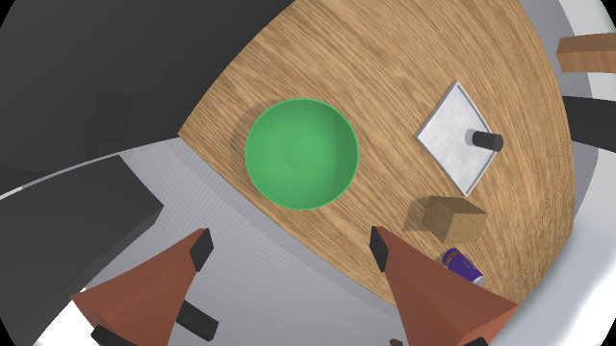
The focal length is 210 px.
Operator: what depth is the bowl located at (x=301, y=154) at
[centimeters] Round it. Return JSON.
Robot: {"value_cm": 37}
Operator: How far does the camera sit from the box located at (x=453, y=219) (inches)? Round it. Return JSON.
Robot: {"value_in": 12}
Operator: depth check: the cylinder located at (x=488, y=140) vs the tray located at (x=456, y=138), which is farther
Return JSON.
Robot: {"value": "tray"}
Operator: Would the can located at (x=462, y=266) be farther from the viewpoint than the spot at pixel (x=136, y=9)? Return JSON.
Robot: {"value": true}
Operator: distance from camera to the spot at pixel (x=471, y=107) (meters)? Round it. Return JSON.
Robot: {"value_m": 0.35}
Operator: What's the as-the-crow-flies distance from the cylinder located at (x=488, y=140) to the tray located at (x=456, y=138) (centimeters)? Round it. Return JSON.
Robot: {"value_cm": 7}
